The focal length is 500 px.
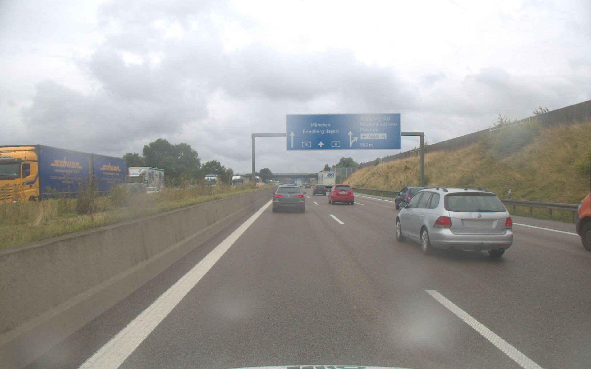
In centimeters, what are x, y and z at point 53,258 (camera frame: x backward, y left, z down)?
(-485, 241, 72)

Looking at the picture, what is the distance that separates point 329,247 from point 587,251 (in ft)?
20.0

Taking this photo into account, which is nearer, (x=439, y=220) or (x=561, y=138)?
(x=439, y=220)

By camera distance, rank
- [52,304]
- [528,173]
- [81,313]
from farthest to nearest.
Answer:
[528,173], [81,313], [52,304]

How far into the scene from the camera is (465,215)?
9142 millimetres

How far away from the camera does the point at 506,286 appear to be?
7669 mm

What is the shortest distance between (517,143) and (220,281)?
4647cm

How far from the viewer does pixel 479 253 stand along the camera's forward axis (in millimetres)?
8885

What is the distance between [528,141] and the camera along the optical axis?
47.8 meters

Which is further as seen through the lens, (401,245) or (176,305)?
(401,245)

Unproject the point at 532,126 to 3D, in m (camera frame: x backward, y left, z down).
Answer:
(-48.24, -22.49, -5.07)

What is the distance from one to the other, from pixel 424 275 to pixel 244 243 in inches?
217

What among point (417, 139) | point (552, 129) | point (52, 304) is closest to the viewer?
point (52, 304)

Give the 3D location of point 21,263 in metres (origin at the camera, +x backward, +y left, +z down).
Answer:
(-4.27, 2.39, 0.67)

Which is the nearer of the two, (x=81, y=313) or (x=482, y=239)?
(x=81, y=313)

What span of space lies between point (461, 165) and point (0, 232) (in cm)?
5767

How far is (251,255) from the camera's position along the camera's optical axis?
10655mm

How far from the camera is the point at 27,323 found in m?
4.23

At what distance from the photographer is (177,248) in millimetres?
9679

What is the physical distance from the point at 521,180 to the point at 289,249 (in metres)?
32.2

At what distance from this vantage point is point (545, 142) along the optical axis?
44053 millimetres

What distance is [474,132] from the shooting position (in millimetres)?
68573

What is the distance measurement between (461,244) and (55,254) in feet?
22.8
